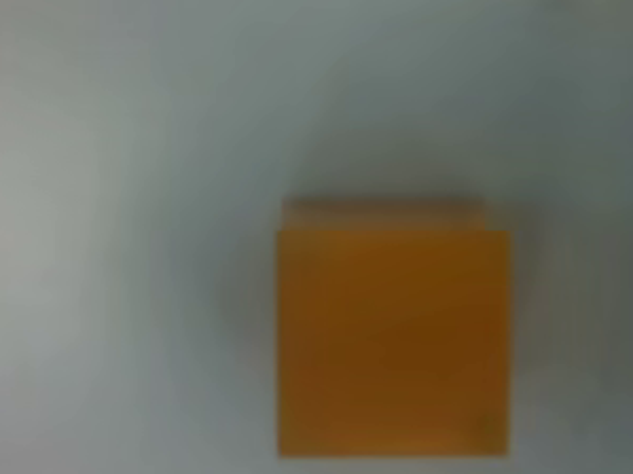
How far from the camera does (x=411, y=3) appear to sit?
251mm

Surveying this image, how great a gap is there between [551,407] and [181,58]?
0.101m

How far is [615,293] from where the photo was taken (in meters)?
0.257

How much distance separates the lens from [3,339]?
25.4cm

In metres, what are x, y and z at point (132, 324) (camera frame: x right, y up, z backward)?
(-0.036, -0.017, -0.255)

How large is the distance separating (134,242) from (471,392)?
2.92 inches

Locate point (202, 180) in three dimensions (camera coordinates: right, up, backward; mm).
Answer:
(-22, 11, -253)

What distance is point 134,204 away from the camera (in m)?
0.253

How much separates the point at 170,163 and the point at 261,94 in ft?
0.073

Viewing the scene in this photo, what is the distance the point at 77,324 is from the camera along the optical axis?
254 mm

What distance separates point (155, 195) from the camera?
0.252 meters

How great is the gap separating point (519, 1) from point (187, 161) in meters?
0.072

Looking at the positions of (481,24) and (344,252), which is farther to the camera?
(481,24)

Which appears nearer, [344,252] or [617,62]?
[344,252]

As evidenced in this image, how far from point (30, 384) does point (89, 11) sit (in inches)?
2.89

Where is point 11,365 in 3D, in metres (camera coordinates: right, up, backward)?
(-0.059, -0.025, -0.254)

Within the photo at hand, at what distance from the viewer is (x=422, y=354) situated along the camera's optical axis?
221 millimetres

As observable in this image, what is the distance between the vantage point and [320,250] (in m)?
0.218

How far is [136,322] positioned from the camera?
0.255m

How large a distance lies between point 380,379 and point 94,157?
0.241 feet

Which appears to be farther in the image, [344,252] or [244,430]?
[244,430]
